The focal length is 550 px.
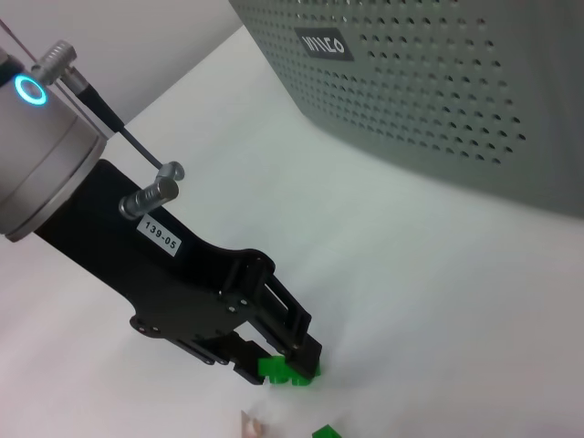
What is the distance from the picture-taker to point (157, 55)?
0.81 metres

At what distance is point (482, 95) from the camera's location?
25.7cm

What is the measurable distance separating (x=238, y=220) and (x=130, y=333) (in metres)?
0.12

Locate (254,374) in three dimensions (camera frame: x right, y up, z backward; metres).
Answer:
(-0.023, -0.083, -0.299)

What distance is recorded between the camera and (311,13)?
12.54 inches

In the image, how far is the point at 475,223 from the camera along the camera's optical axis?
0.32 metres

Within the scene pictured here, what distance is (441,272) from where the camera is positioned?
0.30 meters

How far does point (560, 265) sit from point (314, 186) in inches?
7.86

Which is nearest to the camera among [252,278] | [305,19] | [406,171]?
[252,278]

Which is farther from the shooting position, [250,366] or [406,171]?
[406,171]

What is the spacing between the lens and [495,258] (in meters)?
0.29

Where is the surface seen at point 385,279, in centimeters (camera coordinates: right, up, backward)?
(5.1, -3.4, -32.2)

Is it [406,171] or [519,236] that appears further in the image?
[406,171]

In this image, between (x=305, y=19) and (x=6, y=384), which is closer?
(x=305, y=19)

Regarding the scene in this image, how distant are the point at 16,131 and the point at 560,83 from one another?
7.97 inches

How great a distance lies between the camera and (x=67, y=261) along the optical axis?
56.9 centimetres

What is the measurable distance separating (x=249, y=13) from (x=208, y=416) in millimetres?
278

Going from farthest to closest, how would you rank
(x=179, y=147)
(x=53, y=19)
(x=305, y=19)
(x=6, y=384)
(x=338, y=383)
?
(x=53, y=19)
(x=179, y=147)
(x=6, y=384)
(x=305, y=19)
(x=338, y=383)

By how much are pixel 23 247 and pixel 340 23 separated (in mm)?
514

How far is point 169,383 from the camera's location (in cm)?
35.8

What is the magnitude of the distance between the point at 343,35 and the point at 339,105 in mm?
79

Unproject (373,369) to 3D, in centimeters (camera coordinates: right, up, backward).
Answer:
(3.9, -7.6, -28.5)

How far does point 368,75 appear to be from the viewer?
1.051 ft
